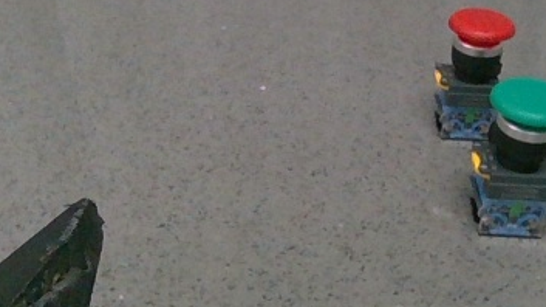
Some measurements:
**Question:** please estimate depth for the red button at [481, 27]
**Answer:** It's roughly 35.0 centimetres from the lens.

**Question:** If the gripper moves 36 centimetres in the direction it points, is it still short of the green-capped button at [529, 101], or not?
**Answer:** No.

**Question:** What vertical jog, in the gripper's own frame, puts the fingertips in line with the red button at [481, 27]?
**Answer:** The TCP, moving up or down in the gripper's own frame to center on the red button at [481, 27], needs to go 8.0 centimetres down.

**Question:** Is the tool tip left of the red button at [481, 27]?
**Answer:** Yes.

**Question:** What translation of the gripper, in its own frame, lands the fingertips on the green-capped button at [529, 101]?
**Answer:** It's 9.5 centimetres right, 7.4 centimetres down and 15.2 centimetres forward in the gripper's frame.

